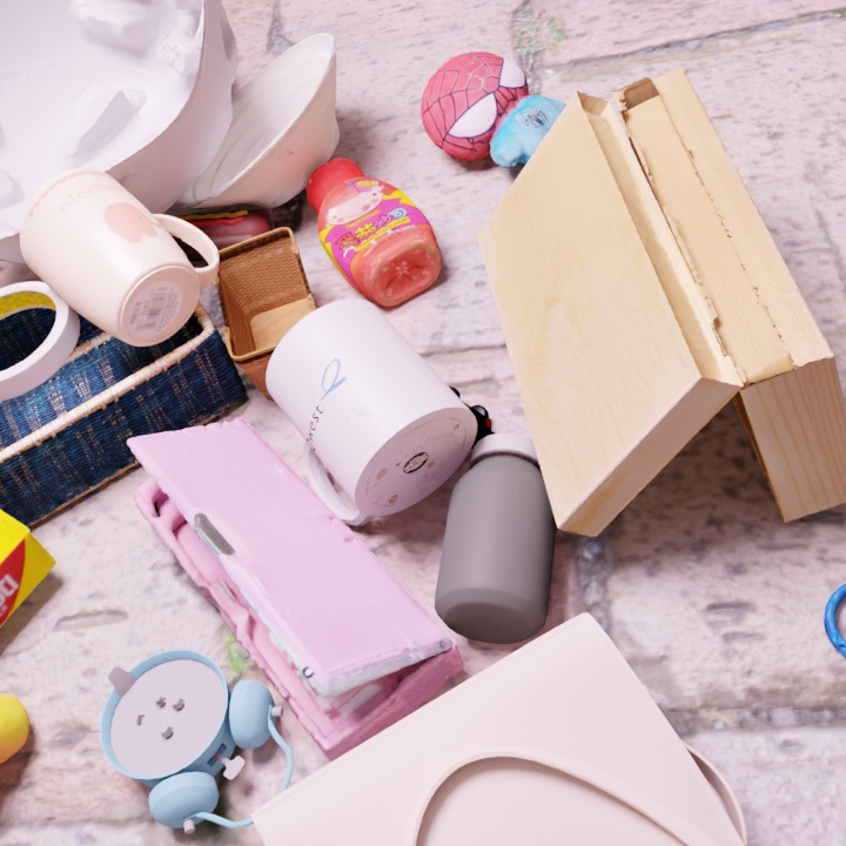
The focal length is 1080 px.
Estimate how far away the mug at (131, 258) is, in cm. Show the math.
Edges: (29, 206), (197, 306)
True span: about 12.7 cm
Span in the image = sqrt((197 - 29)^2 + (306 - 206)^2) = 196 px
Distance from the camera = focal length * true span / span in the image = 1080 * 12.7 / 196 = 70.0 cm
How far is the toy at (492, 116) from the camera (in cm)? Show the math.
Edges: (435, 71), (534, 151)
True span: about 9.7 cm
Span in the image = sqrt((534 - 435)^2 + (151 - 71)^2) = 127 px
Distance from the camera = focal length * true span / span in the image = 1080 * 9.7 / 127 = 82.5 cm
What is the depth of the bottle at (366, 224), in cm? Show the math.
Edges: (324, 163), (421, 294)
True span: about 11.9 cm
Span in the image = sqrt((421 - 324)^2 + (294 - 163)^2) = 163 px
Distance from the camera = focal length * true span / span in the image = 1080 * 11.9 / 163 = 78.8 cm
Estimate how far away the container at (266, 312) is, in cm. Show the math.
Edges: (221, 250), (269, 395)
True span: about 10.6 cm
Span in the image = sqrt((269 - 221)^2 + (395 - 250)^2) = 153 px
Distance from the camera = focal length * true span / span in the image = 1080 * 10.6 / 153 = 74.8 cm
